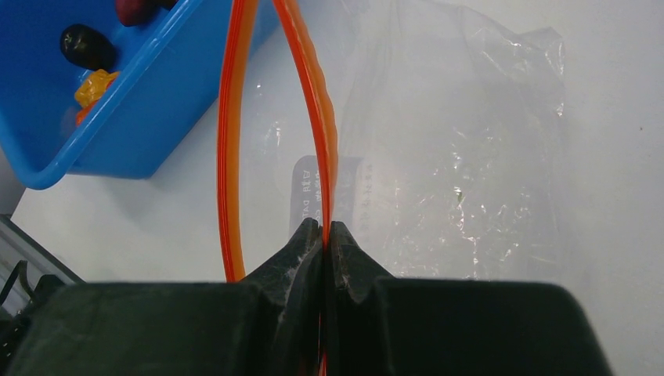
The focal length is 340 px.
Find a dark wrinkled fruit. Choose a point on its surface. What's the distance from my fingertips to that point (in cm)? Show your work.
Where the fingertips would meet: pixel (323, 228), depth: about 14.9 cm
Dark wrinkled fruit: pixel (86, 47), depth: about 47.8 cm
Ahead = object depth - fingertip depth = 47.8 - 14.9 = 32.9 cm
Right of the fingertips: about -34.5 cm
Down from the fingertips: about -21.7 cm
Straight-line distance = sqrt(ahead^2 + right^2 + down^2) = sqrt(32.9^2 + (-34.5)^2 + (-21.7)^2) = 52.4 cm
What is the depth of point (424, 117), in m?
0.330
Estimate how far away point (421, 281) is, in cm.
3.4
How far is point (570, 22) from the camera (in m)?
0.302
